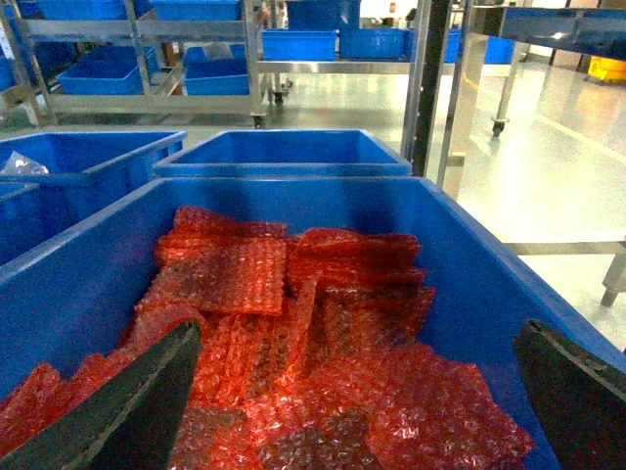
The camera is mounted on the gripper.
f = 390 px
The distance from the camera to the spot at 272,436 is 223 mm.
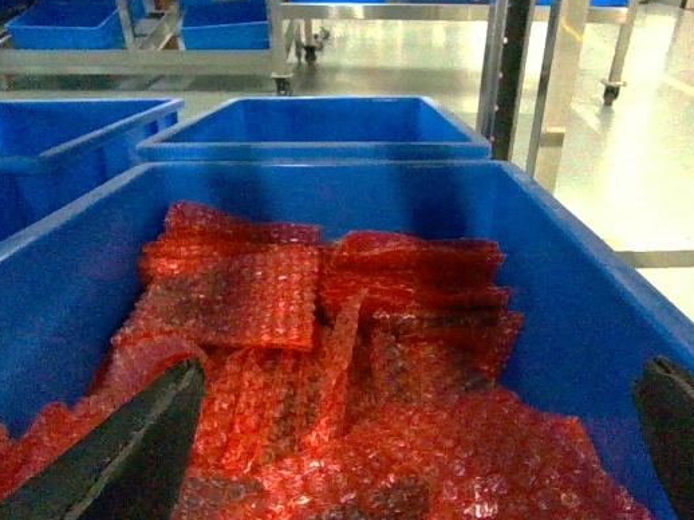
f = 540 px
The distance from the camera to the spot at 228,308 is 386 mm.
